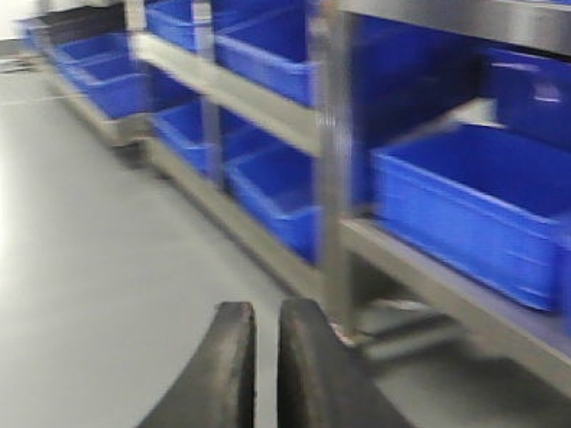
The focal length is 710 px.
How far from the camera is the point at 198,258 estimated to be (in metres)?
2.180

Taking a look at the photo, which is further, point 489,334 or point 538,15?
point 489,334

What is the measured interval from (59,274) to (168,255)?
0.323m

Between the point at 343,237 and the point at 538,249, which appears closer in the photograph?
the point at 538,249

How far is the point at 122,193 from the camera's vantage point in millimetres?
2680

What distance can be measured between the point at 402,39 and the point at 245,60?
447mm

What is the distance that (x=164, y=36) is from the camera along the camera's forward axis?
7.721ft

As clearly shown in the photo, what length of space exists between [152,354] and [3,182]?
141.4cm

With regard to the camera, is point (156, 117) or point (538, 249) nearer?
point (538, 249)

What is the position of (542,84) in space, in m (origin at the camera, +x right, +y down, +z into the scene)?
(0.510, -0.258, 1.437)

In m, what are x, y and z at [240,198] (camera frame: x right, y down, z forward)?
(-0.132, -0.044, 2.081)

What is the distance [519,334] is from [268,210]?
85.7cm

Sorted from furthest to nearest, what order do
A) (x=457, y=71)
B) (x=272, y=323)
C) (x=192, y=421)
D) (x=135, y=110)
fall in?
1. (x=135, y=110)
2. (x=272, y=323)
3. (x=457, y=71)
4. (x=192, y=421)

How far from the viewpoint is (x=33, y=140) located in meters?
3.292

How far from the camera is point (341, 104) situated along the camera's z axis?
1.410 m

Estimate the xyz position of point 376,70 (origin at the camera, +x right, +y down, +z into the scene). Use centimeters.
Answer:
(18.5, -29.4, 145.4)

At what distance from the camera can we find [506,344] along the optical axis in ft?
3.721

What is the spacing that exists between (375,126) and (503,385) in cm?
64.0

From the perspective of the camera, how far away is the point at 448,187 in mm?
1276

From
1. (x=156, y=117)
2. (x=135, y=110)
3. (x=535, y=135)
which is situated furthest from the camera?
(x=135, y=110)

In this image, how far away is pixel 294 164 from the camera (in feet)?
6.957

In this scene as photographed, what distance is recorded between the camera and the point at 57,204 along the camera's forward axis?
259.6 cm

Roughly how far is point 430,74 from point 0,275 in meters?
1.372
